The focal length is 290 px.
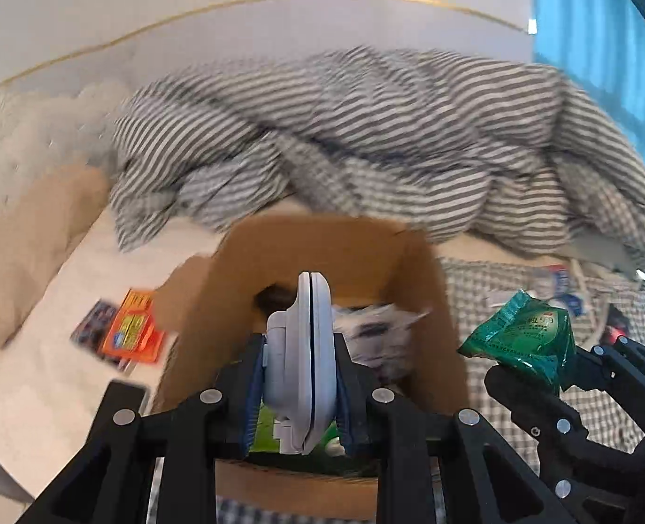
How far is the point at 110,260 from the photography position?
0.513 m

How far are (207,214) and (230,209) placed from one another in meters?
0.054

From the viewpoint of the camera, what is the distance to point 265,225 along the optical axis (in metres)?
0.360

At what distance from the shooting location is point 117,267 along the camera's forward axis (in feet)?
1.627

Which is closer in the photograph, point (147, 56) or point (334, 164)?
point (334, 164)

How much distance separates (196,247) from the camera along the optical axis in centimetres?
54.3

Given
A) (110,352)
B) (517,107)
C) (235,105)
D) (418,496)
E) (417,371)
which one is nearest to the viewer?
(418,496)

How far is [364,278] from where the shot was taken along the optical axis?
40.9 centimetres

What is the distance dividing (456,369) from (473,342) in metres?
0.129

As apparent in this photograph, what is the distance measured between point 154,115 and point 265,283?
41.2 centimetres

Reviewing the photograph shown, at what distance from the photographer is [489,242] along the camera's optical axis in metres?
0.549

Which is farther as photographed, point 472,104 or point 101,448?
point 472,104

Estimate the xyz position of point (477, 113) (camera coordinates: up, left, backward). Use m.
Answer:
(0.247, -0.265, -0.389)

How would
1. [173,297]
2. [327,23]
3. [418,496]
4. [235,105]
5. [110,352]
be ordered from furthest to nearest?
1. [327,23]
2. [235,105]
3. [110,352]
4. [173,297]
5. [418,496]

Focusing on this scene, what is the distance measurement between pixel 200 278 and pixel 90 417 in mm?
284

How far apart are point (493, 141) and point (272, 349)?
1.735 feet

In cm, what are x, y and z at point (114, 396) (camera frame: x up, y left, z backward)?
(-18.8, 28.5, -29.3)

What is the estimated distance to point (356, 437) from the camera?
6.6cm

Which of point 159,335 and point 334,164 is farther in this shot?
point 334,164

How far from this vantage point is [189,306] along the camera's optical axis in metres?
0.252

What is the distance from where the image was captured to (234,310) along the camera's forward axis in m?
0.337

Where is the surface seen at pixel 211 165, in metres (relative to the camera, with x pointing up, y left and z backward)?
(0.194, 0.218, -0.526)

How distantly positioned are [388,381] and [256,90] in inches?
20.11
